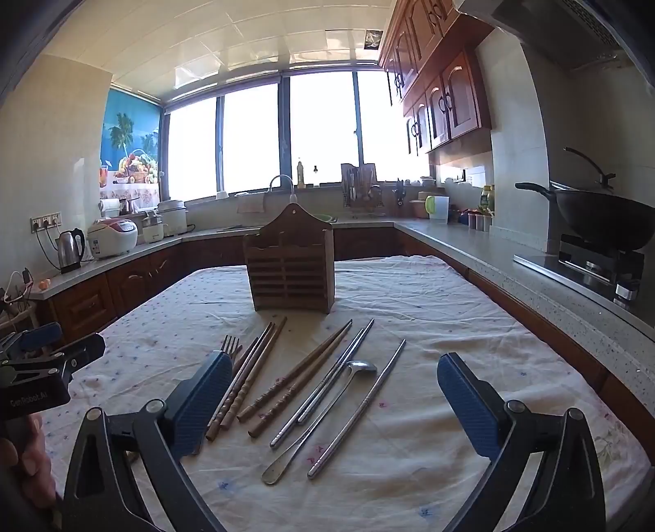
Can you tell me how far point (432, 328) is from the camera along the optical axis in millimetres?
349

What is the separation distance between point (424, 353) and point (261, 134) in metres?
2.362

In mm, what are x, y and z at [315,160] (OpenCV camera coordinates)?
(-154, -1059, 2042)

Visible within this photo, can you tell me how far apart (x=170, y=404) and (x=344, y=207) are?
6.481 ft

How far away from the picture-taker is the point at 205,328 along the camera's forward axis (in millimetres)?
378

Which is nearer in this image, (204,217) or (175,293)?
(175,293)

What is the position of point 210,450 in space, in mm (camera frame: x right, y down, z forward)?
(-104, 145, 160)

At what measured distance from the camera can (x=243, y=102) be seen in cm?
188.7

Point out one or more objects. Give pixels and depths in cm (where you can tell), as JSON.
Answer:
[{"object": "fork", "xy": [230, 348]}, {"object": "cloth-covered tabletop", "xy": [409, 287], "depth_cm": 52.6}, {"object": "metal spoon", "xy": [328, 409], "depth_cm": 21.4}, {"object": "wooden utensil holder", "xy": [291, 262], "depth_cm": 41.2}, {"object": "single metal chopstick", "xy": [364, 403], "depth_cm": 21.8}]

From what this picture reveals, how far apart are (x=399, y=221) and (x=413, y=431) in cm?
150.0

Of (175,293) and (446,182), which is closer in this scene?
(175,293)

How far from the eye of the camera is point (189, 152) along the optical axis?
2012 millimetres

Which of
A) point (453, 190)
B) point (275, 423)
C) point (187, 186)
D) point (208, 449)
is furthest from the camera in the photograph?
point (187, 186)

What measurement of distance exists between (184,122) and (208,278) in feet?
7.806

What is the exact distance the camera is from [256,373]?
0.269 m

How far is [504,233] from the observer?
2.650ft

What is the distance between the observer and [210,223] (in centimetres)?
204.2

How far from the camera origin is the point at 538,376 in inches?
8.04
